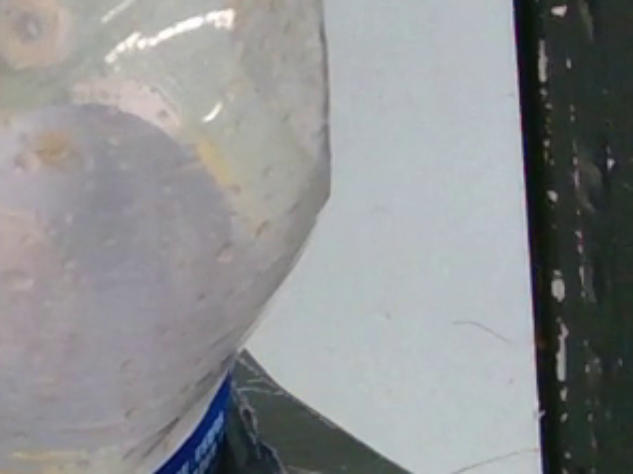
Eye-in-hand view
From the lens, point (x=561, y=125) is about 14 inches away.
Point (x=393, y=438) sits 14 inches from the camera.
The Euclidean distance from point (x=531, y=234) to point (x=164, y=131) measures 12 inches.
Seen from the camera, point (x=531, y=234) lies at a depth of 14 inches.
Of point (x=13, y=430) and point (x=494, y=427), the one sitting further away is point (x=494, y=427).
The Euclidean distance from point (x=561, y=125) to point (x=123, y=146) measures 12 inches.
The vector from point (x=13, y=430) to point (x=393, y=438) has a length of 11 inches.
